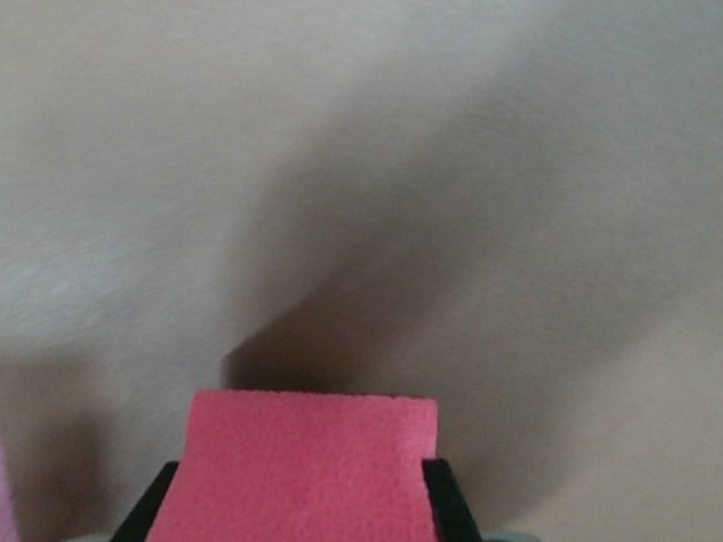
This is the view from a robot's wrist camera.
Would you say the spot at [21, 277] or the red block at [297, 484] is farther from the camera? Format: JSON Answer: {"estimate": "spot at [21, 277]"}
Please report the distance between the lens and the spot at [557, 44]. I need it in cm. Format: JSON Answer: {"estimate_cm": 15.8}
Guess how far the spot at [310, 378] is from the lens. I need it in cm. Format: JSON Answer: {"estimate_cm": 18.3}
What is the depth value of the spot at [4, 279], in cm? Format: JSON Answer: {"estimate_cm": 17.6}
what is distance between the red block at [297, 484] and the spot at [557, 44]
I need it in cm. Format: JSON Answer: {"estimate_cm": 11.0}
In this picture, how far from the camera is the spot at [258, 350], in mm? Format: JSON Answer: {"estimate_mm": 181}
